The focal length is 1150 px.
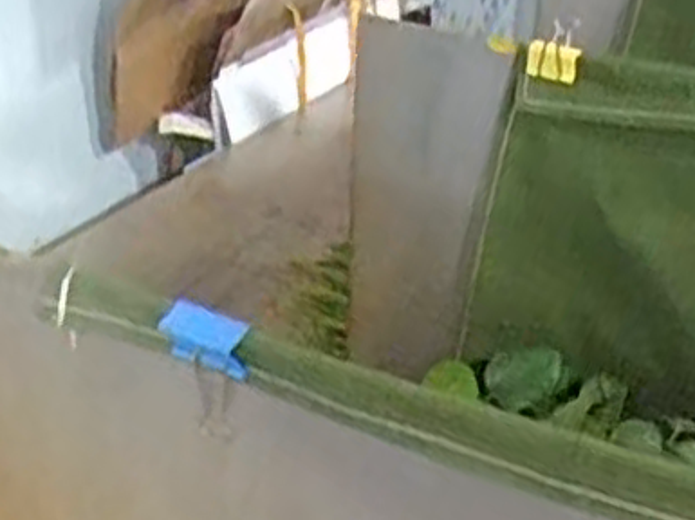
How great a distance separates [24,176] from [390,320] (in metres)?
0.702

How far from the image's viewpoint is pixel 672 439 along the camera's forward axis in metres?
0.755

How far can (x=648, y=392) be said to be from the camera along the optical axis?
80.6 cm

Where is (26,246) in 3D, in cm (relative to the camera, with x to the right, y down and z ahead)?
(-40.4, -1.7, 145.2)

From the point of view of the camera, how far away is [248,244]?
1480 millimetres

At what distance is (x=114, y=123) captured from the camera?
153.7 cm

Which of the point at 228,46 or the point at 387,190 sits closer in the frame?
the point at 387,190

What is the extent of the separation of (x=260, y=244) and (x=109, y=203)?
22.7 centimetres

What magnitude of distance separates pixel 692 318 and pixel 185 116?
0.955 m

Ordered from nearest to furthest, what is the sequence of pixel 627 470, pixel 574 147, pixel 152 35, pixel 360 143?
pixel 627 470 → pixel 574 147 → pixel 360 143 → pixel 152 35

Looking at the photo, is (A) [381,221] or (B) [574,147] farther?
(A) [381,221]

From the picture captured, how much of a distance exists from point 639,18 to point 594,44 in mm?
63

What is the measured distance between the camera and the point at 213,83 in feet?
5.225

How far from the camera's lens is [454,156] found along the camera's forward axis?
2.658 feet

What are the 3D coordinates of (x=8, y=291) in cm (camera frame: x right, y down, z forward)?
(-13.8, 1.3, 47.1)

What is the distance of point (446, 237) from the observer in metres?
0.835

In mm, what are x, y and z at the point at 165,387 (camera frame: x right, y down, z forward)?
(-71, 50, 450)

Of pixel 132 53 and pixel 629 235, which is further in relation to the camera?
pixel 132 53

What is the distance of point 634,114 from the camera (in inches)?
28.88

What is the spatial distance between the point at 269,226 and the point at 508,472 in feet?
3.666

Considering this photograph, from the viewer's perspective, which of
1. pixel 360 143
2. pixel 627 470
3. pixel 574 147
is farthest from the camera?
pixel 360 143

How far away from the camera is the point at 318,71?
5.737 feet

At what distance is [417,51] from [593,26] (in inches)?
18.62
